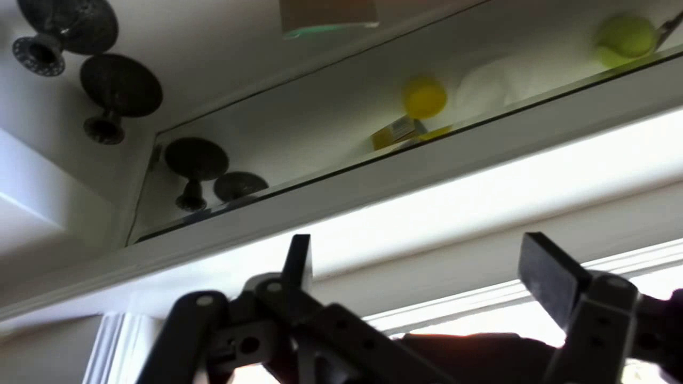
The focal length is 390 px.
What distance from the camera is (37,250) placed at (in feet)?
1.36

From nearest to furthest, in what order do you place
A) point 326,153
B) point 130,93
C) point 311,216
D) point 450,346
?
point 450,346
point 311,216
point 130,93
point 326,153

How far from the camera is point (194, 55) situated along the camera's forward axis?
0.48 meters

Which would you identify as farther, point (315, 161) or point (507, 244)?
point (315, 161)

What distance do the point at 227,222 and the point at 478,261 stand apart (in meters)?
0.24

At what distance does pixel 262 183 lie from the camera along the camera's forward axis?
67.1cm

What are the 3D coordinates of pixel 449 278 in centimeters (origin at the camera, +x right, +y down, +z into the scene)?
(8.8, 7.1, 32.9)

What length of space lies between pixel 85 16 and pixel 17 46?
7.1cm

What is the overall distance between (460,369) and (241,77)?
0.51 metres

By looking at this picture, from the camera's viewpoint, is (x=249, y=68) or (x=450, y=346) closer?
(x=450, y=346)

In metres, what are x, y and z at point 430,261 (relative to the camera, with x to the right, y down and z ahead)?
(0.076, 0.058, 0.343)

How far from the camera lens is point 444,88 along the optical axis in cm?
55.5

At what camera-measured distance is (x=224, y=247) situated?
32.5 cm

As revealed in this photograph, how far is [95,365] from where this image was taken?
1.145 feet

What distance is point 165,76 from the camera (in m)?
0.50

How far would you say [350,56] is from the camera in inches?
20.78

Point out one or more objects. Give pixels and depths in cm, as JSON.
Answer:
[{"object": "white windowsill", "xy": [427, 218], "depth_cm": 31.6}]

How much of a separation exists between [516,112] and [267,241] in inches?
9.08
